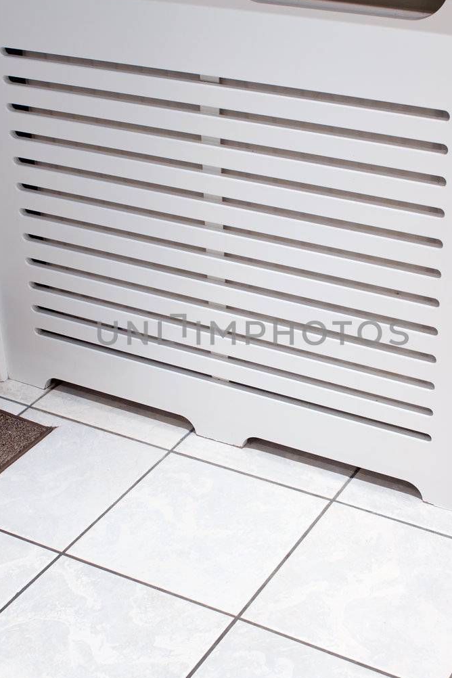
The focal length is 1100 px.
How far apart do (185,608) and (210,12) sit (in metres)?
0.89

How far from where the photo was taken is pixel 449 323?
1.66 meters

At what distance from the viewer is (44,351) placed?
213cm

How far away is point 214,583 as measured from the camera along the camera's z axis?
1.68m

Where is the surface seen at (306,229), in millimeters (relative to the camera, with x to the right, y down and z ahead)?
(127, -173, 1724)

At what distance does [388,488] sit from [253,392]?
0.29 metres

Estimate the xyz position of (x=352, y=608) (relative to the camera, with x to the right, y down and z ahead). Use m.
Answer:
(0.19, 0.40, 1.62)

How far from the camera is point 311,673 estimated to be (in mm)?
1518

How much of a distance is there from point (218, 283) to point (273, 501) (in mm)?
381

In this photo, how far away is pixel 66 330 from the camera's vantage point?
2.08m

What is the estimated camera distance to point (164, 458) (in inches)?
77.2

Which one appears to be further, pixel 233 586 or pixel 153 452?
pixel 153 452

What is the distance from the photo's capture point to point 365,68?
1.56 m

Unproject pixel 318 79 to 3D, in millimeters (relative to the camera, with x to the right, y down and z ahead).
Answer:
(136, -381, 1604)

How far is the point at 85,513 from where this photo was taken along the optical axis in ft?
6.01

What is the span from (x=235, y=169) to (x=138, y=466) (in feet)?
1.83

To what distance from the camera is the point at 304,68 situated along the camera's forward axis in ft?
5.27

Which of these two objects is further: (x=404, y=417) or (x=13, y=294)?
(x=13, y=294)

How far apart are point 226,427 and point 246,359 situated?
0.15m

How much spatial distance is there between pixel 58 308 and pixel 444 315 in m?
0.76

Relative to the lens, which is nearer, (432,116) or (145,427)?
(432,116)
